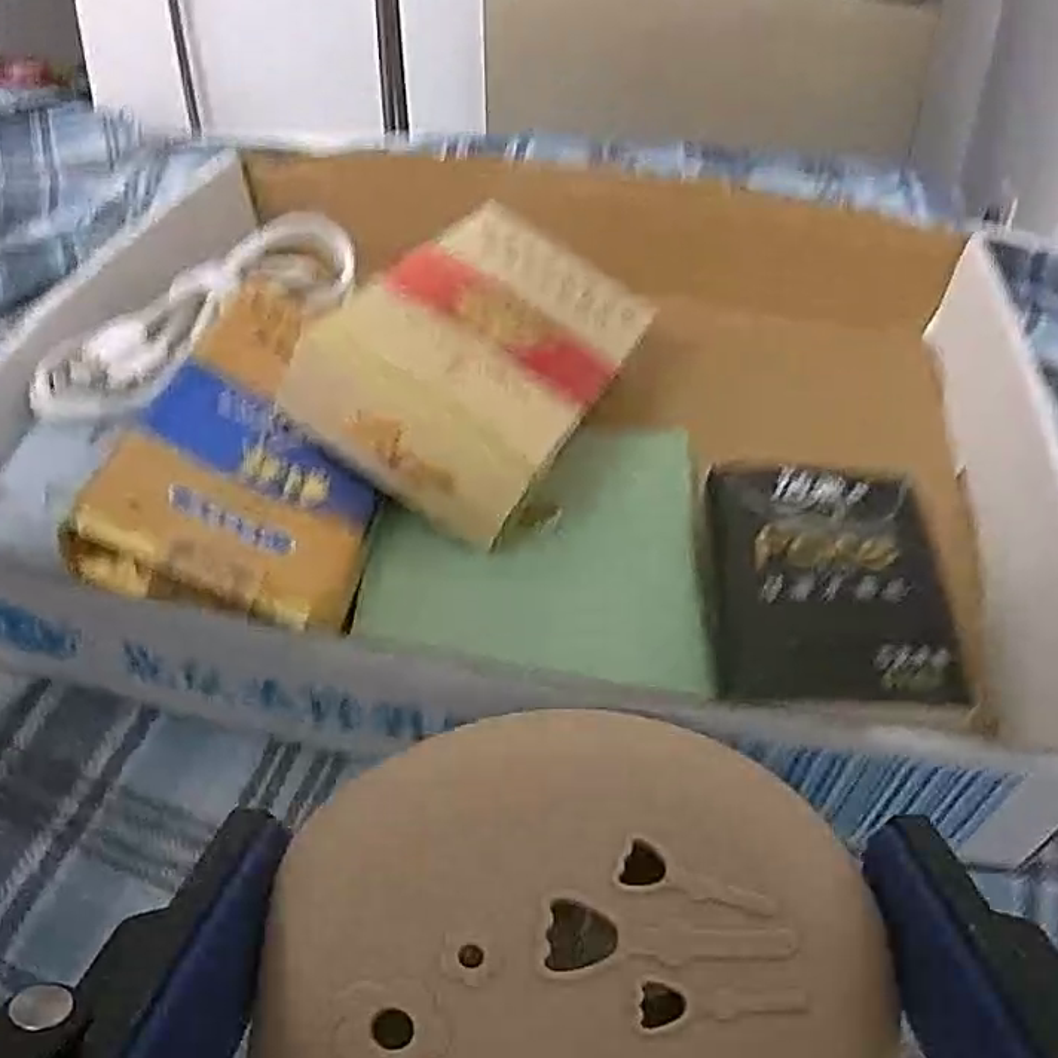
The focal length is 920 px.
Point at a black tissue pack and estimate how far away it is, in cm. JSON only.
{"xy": [834, 565], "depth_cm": 17.3}
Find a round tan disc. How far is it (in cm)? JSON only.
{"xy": [574, 1017], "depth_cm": 8.9}
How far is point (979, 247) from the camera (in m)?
0.233
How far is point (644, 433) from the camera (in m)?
0.228
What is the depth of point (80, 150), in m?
0.358
